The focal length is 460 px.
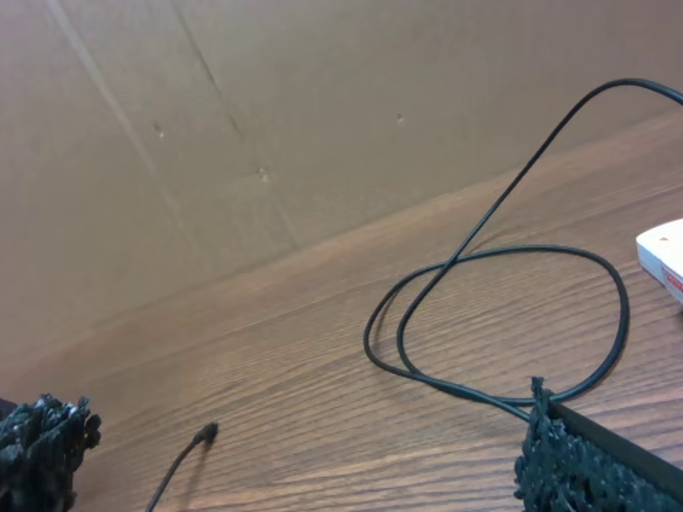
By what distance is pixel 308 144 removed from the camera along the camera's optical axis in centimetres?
59.3

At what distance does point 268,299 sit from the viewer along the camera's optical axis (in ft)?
1.847

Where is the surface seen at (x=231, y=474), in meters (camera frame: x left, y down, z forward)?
(0.084, 0.166, 0.345)

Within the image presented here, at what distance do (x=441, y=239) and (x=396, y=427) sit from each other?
0.807 ft

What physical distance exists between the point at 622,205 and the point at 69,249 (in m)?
0.716

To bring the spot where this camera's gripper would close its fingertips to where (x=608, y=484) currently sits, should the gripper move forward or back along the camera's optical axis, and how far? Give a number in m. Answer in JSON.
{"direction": "back", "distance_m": 0.021}

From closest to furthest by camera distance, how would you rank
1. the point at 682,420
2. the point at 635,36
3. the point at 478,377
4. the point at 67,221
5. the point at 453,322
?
the point at 682,420 < the point at 478,377 < the point at 453,322 < the point at 635,36 < the point at 67,221

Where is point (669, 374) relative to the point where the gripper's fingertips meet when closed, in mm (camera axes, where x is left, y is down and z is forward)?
(-196, 34, 185)

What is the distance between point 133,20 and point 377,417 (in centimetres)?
52.5

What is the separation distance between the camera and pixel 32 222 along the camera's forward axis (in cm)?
65.9

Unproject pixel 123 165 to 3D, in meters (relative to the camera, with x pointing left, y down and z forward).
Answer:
(0.302, -0.125, 0.616)

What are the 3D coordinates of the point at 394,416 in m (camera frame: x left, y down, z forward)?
(-0.037, 0.114, 0.331)

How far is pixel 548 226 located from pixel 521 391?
20.3 cm

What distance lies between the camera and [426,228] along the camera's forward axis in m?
0.553

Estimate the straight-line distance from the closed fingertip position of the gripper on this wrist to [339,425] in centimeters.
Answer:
26.6

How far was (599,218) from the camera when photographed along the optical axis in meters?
0.432

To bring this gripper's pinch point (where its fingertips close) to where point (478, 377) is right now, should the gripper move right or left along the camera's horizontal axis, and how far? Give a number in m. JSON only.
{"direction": "right", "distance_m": 0.103}

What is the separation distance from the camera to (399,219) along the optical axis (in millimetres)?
602

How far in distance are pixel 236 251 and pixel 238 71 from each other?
0.810ft

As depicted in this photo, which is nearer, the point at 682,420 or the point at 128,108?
the point at 682,420

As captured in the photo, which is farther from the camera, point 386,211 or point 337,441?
point 386,211

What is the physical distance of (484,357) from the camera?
1.136 feet

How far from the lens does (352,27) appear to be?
0.528 m

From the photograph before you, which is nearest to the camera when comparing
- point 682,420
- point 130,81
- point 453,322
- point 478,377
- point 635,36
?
point 682,420

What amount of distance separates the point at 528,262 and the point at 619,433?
0.184 meters

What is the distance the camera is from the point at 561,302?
362mm

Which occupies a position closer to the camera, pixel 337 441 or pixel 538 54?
pixel 337 441
